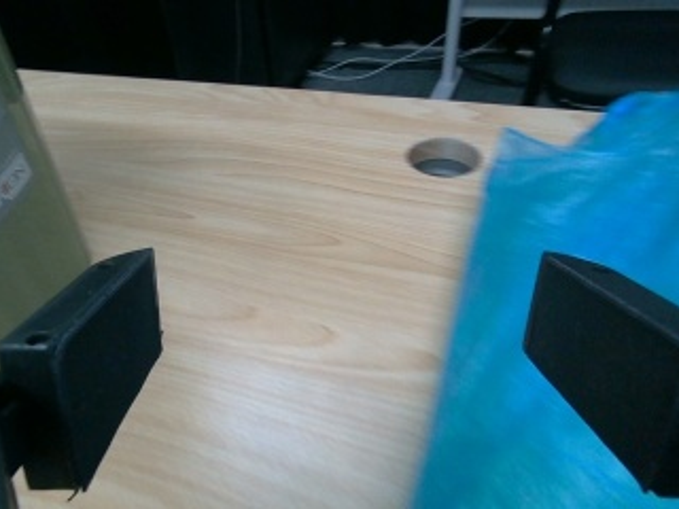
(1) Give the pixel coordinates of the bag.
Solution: <612, 204>
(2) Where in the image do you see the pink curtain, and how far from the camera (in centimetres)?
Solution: not visible
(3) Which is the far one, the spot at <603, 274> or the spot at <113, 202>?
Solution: the spot at <113, 202>
